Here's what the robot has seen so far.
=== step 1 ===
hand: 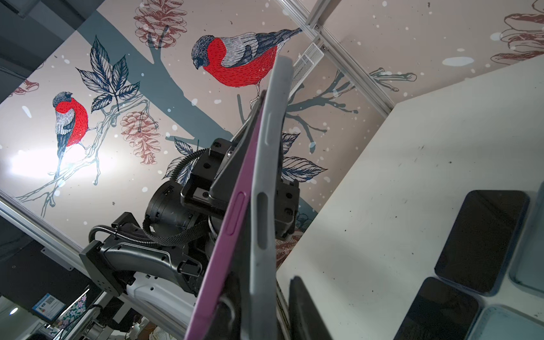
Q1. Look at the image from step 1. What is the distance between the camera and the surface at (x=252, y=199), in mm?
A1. The depth is 90 mm.

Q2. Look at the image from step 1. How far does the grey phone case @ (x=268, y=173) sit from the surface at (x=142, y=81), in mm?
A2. It's about 766 mm.

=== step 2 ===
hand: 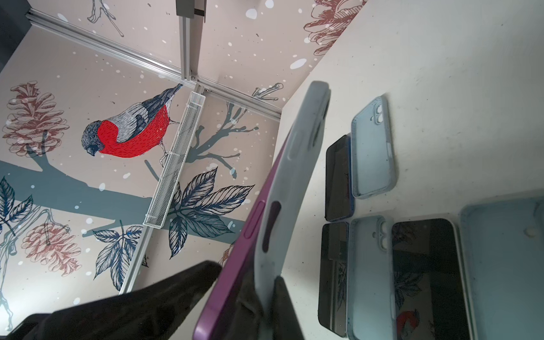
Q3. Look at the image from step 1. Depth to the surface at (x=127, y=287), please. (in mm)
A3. It's roughly 380 mm from the lens.

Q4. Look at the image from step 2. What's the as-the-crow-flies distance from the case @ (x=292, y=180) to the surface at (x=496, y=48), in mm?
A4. Roughly 274 mm.

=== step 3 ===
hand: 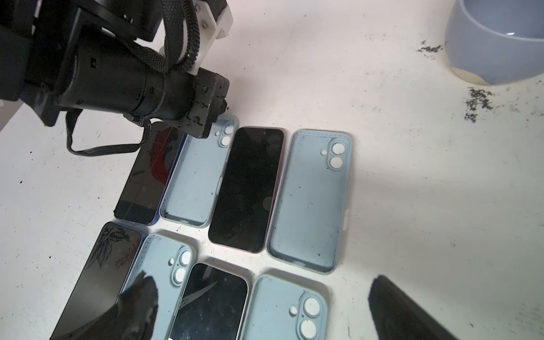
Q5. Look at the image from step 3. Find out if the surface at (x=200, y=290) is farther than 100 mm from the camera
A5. yes

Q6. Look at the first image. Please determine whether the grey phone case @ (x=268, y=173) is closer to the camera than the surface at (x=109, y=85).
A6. yes

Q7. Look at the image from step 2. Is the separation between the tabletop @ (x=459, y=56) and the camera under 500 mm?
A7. yes

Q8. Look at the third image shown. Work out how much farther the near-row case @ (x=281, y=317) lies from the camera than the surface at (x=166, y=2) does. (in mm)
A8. About 75 mm.

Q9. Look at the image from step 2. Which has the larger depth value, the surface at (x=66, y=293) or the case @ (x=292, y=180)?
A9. The surface at (x=66, y=293) sits farther back.

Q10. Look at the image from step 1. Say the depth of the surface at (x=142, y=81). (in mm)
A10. Looks like 677 mm.

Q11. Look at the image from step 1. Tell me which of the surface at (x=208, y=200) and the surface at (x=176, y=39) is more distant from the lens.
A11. Looks like the surface at (x=176, y=39).

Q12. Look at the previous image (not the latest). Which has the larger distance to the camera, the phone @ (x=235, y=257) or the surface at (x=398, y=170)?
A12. My answer is the surface at (x=398, y=170).

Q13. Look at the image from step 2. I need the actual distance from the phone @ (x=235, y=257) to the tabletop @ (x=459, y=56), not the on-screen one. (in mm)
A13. roughly 326 mm

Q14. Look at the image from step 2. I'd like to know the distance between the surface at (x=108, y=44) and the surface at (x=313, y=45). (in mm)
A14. Around 745 mm, point to point.

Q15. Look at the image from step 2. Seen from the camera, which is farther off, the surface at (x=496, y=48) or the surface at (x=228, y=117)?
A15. The surface at (x=228, y=117).

